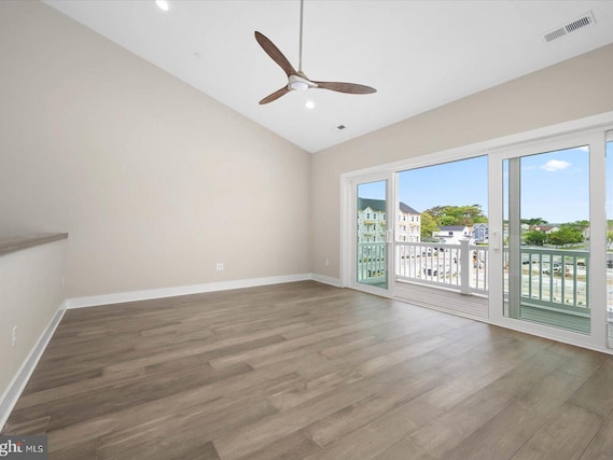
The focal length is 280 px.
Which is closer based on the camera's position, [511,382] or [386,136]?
[511,382]

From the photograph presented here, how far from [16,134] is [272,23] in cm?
353

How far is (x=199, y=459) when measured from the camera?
137cm

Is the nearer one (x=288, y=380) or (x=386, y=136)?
(x=288, y=380)

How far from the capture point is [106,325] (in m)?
3.31

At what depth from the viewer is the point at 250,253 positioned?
18.0 feet

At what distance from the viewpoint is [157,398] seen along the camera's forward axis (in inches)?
74.6

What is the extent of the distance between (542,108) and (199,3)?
3881 millimetres

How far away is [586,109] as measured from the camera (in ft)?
8.20

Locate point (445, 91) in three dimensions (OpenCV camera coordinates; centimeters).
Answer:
(174, -173, 342)

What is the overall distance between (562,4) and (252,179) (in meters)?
4.64

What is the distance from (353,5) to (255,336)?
11.3 ft

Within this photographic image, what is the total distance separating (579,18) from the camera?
223 centimetres

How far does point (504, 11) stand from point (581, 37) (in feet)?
2.46

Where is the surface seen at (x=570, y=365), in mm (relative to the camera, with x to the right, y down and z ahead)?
(2202, 1132, 2236)

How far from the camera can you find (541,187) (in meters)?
2.88

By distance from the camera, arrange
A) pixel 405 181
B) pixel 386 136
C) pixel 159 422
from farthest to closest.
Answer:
1. pixel 405 181
2. pixel 386 136
3. pixel 159 422

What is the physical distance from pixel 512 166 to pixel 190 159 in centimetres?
470

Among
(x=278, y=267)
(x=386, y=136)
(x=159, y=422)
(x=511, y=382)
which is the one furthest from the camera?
(x=278, y=267)

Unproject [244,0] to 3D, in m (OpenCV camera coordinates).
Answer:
(-0.66, -2.45, 3.01)

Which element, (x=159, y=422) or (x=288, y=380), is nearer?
(x=159, y=422)

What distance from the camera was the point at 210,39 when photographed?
369 centimetres

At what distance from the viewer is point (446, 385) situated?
6.46ft
